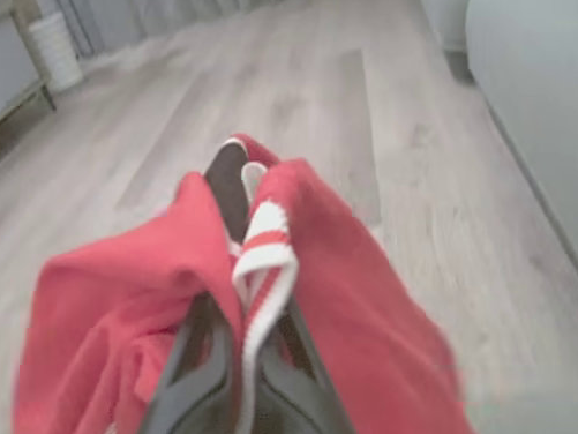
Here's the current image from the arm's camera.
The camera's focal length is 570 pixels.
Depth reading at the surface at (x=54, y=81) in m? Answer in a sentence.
The z-distance from the camera to the surface at (x=54, y=81) is 2.85 m.
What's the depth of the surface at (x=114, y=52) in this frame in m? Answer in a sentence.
The depth at the surface at (x=114, y=52) is 3.44 m.
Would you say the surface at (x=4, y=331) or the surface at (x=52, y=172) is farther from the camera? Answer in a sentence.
For the surface at (x=4, y=331) versus the surface at (x=52, y=172), the deeper object is the surface at (x=52, y=172).
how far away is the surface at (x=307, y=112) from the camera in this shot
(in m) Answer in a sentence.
The depth at the surface at (x=307, y=112) is 1.79 m.
